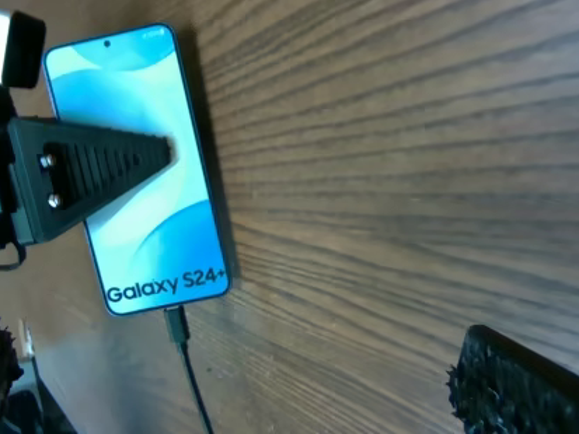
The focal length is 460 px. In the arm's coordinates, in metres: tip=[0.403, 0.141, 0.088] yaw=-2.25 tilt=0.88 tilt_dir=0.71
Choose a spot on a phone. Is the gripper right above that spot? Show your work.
Phone: at (115, 79)
Going straight down, the gripper lands at: (462, 231)
Gap right in the picture ≈ -0.174 m
Gap up in the picture ≈ 0.043 m
Picture right, in the arm's axes = (cos(yaw), sin(yaw)) = (cos(-2.25), sin(-2.25)) = (-0.628, -0.778)
Picture up, in the arm's axes = (-sin(yaw), cos(yaw)) = (0.778, -0.628)
Move = gap right × picture right + gap up × picture up = -0.174 × (-0.628, -0.778) + 0.043 × (0.778, -0.628) = (0.143, 0.108) m
Goal = tip + move = (0.403, 0.141) + (0.143, 0.108) = (0.546, 0.249) m
Length of the move = √(0.143² + 0.108²) = 0.179 m
Lined up (within 0.02 m)? 0.179 ≥ 0.02, so no
